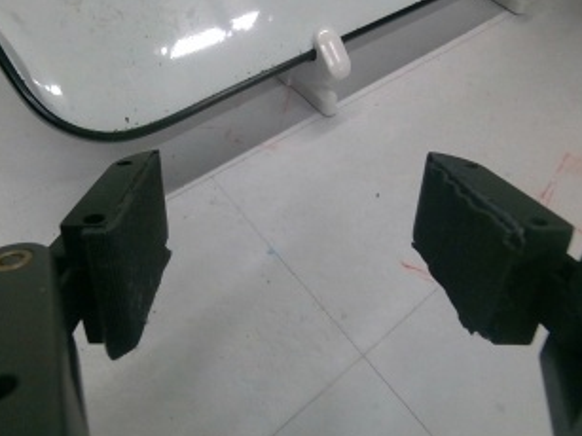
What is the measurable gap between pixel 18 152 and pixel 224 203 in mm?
92

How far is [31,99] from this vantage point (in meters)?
0.125

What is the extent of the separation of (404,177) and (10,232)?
163mm

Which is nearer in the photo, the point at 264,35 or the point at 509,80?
the point at 264,35

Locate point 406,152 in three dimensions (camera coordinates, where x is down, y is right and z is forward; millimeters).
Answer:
(-31, 54, 198)

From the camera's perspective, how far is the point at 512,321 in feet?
0.273

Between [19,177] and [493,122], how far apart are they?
0.225m

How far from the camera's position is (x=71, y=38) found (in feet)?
0.425

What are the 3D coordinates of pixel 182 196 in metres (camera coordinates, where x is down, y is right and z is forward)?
(-0.009, -0.045, 0.167)

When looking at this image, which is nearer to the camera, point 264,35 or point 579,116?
point 264,35

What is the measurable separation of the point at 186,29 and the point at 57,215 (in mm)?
86

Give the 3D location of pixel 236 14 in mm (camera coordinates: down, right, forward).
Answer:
(-80, -22, 159)

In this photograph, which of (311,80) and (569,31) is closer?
(311,80)

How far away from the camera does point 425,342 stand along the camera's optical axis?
149 mm

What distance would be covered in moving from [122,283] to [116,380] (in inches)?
2.58

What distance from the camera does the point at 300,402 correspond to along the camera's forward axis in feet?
0.433

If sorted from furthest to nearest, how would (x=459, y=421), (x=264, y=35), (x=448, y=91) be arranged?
(x=448, y=91) > (x=264, y=35) > (x=459, y=421)

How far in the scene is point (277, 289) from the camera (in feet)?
0.497

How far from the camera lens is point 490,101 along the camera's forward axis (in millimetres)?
226

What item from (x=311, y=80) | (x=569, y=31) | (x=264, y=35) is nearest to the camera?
(x=264, y=35)

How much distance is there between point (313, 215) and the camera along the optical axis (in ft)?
0.561

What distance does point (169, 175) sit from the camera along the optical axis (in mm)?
172
